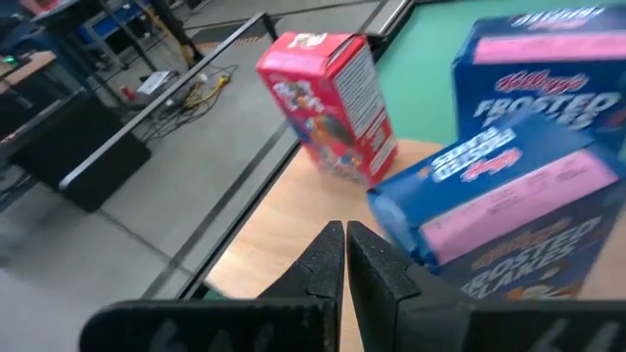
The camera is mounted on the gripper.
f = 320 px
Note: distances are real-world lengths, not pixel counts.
| est. distance the spot at x=592, y=42 to the spot at x=201, y=198 | 190.5 cm. |
| sensor-to-spot at x=16, y=120 distance | 215.0 cm. |
| deeper of the spot at x=517, y=292 and the spot at x=201, y=198 | The spot at x=201, y=198. |
| more remote of the spot at x=444, y=170 and the spot at x=243, y=129 | The spot at x=243, y=129. |
| range to the spot at x=592, y=42 | 12.5 cm. |
